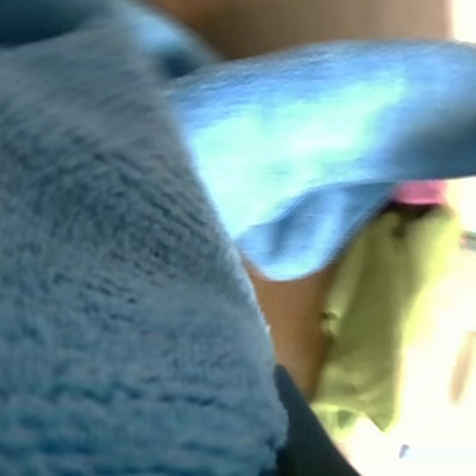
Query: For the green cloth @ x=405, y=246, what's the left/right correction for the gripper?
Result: 152 millimetres right
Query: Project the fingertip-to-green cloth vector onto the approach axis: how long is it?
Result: 288 millimetres
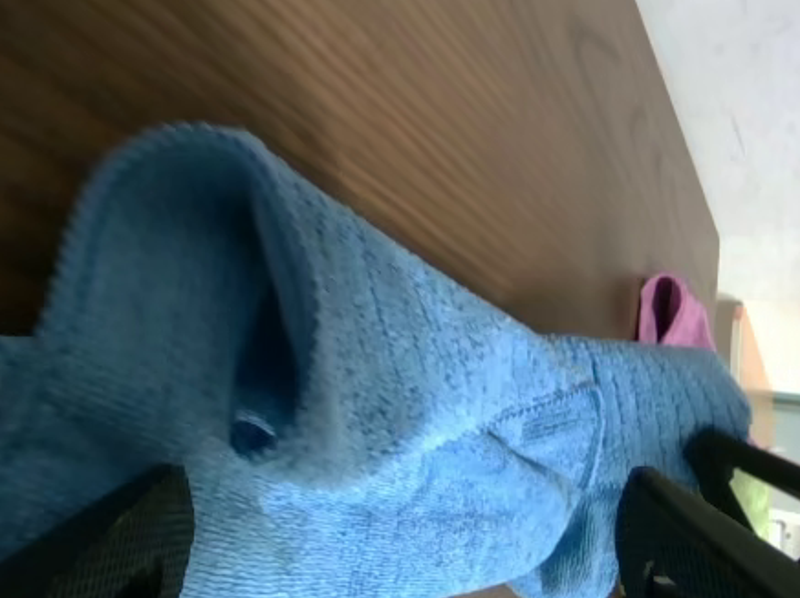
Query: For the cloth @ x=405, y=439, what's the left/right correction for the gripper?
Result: 2 millimetres right
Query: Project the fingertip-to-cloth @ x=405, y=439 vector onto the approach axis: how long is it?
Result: 30 millimetres
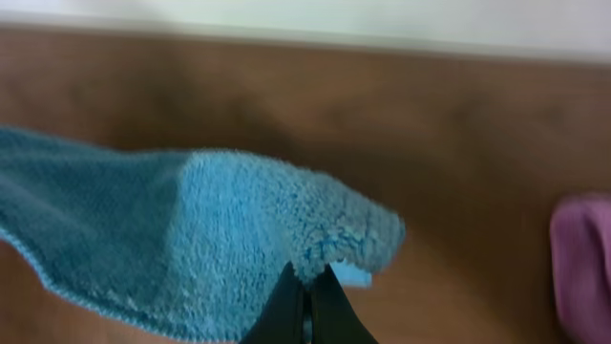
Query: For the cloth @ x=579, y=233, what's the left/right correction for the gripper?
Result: 232 millimetres right
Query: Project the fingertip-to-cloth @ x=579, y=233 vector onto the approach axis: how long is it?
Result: 143 millimetres
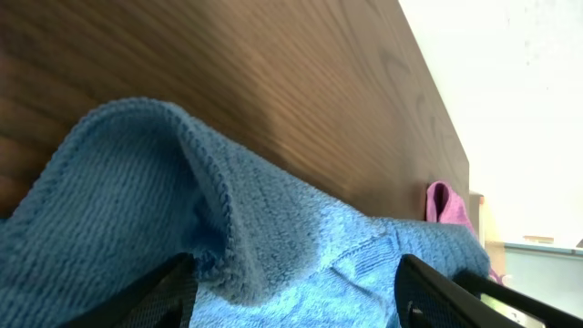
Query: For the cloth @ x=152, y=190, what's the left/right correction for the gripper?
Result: 44 millimetres left
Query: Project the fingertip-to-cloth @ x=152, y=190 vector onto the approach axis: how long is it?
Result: 10 millimetres
